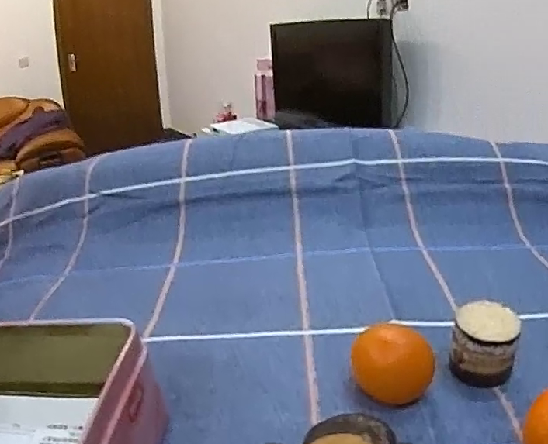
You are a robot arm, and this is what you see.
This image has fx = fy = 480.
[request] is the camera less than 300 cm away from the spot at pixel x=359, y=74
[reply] yes
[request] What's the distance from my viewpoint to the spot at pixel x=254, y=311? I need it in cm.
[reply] Looks like 27.3 cm.
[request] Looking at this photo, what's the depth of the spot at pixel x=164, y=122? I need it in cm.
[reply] The depth is 447.6 cm.
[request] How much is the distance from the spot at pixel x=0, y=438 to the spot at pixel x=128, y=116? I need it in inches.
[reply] Around 172.1 in.
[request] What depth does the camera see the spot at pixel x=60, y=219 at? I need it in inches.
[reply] Approximately 15.8 in.
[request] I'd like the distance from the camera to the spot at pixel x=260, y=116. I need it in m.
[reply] The depth is 2.454 m.
